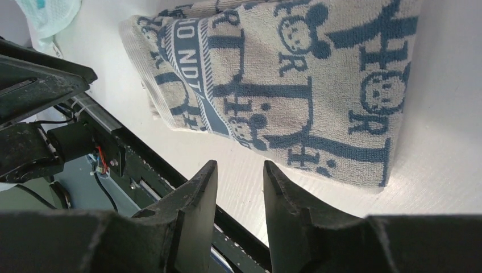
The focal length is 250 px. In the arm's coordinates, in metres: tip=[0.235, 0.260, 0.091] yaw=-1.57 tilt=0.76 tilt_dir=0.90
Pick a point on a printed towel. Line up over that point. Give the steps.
Printed towel: pixel (278, 75)
Where the gripper would land: (284, 133)
Gap right in the image: about -0.014 m
Gap up in the image: about 0.041 m
Image right, in the arm's axes = (cos(yaw), sin(yaw)) = (cos(-1.57), sin(-1.57)) = (0.001, -1.000)
Image up, in the arm's axes = (-sin(yaw), cos(yaw)) = (1.000, 0.001)
Move = gap right * image right + gap up * image up = -0.014 * (0.001, -1.000) + 0.041 * (1.000, 0.001) = (0.041, 0.014) m
New position = tip + move = (0.235, 0.260) + (0.041, 0.014) = (0.276, 0.274) m
Length of the move = sqrt(0.041^2 + 0.014^2) = 0.043 m
Lined up before the move (within 0.02 m)? 0.043 >= 0.02, so no
